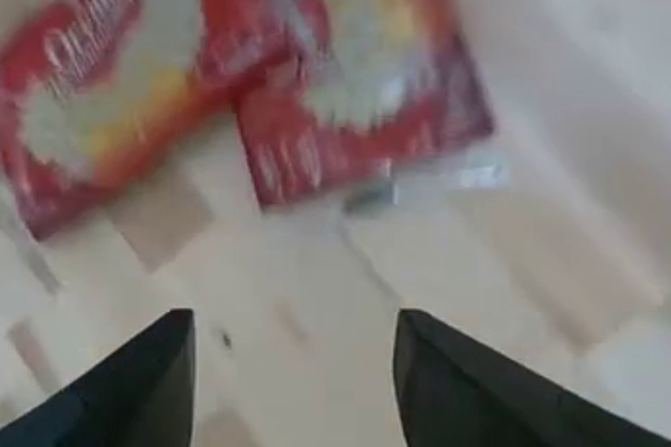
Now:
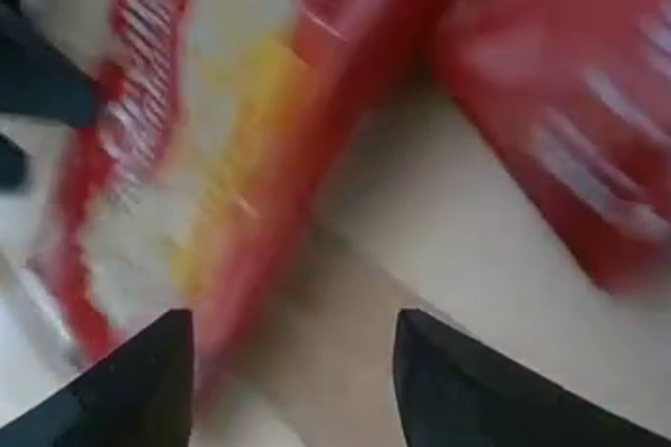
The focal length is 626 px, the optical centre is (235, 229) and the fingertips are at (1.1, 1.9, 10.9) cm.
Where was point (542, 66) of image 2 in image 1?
[274, 125]
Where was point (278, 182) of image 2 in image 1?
[155, 125]
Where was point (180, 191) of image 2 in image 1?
[96, 105]
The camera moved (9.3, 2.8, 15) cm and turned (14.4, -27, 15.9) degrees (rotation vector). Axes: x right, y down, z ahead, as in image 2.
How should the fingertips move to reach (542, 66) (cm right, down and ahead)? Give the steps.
Match in image 1: (274, 125)
Lens distortion: small
Without the rotation = (274, 125) rotated by (-14.4, 27, -15.9) degrees = (586, 228)
Parallax in y = 228 − 66 = 162 px
Pixels from centre = 228 − 229 = -1 px
Depth = (focal length × move down − pixels from centre × move ahead) / parallax = (626 × 2.8 − (-1) × 15) / 162 = (1752.8 − (-15)) / 162 = 1767.8 / 162 = 10.9 cm
Right of the camera = (x − centre x) × depth / focal length = (542 − 235) × 10.9 / 626 = 5.3 cm
Down from the camera = (y − centre y) × depth / focal length = (66 − 229) × 10.9 / 626 = -2.8 cm
Offset = (right, down, depth) − fingertips = (5.3, -2.8, 10.9) − (1.1, 1.9, 10.9) = (4.2, -4.7, 0.0) cm
Between the fingers? no
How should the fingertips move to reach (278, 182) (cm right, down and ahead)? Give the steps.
Match in image 1: (155, 125)
Lens distortion: small
Without the rotation = (155, 125) rotated by (-14.4, 27, -15.9) degrees = (452, 267)
Parallax in x = 452 − 278 = 174 px
Pixels from centre = 452 − 235 = 217 px
Depth = (focal length × move right − pixels from centre × move ahead) / parallax = (626 × 9.3 − 217 × 15) / 174 = (5821.8 − 3255) / 174 = 2566.8 / 174 = 14.8 cm
Right of the camera = (x − centre x) × depth / focal length = (278 − 235) × 14.8 / 626 = 1.0 cm
Down from the camera = (y − centre y) × depth / focal length = (182 − 229) × 14.8 / 626 = -1.1 cm
Offset = (right, down, depth) − fingertips = (1.0, -1.1, 14.8) − (1.1, 1.9, 10.9) = (-0.1, -3.0, 3.9) cm
Between the fingers? no
